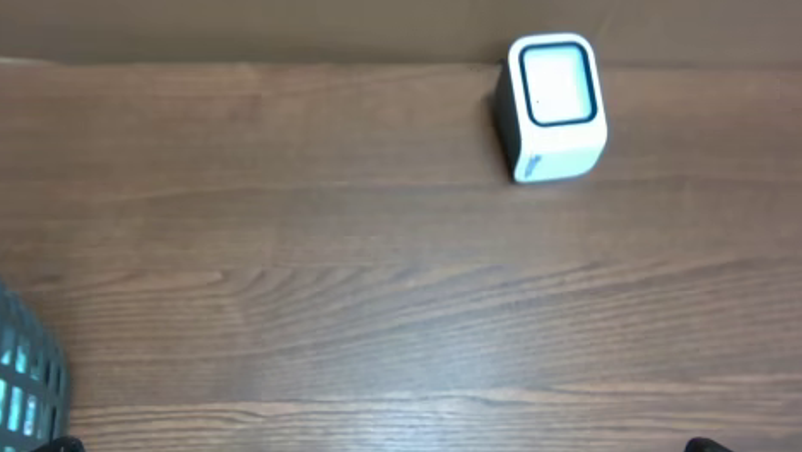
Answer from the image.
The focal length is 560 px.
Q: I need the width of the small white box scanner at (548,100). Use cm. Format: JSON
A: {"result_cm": 10.2}
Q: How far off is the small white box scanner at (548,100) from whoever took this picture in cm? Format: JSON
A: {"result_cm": 53.7}
